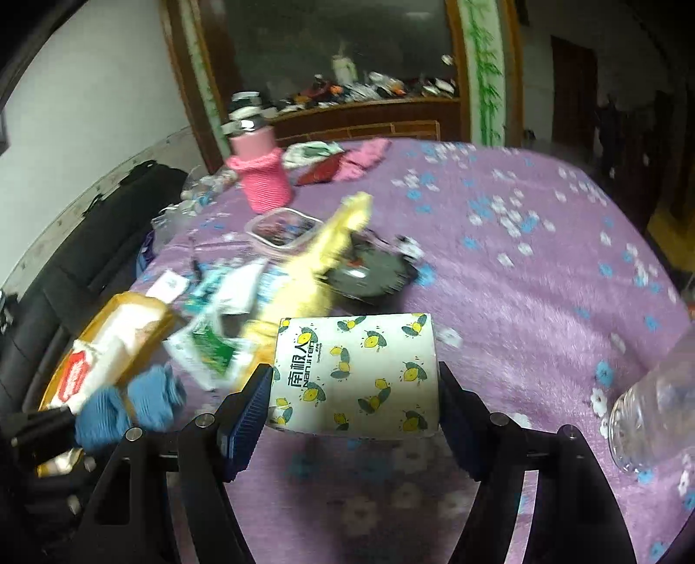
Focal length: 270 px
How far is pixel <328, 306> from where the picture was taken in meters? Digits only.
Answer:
0.216
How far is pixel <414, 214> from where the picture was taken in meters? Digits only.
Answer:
0.352
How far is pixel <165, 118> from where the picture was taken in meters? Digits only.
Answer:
1.094
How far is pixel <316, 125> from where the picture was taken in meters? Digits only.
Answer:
1.048
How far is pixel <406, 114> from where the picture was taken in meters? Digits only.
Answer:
0.937
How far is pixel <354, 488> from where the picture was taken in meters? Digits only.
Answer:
0.141
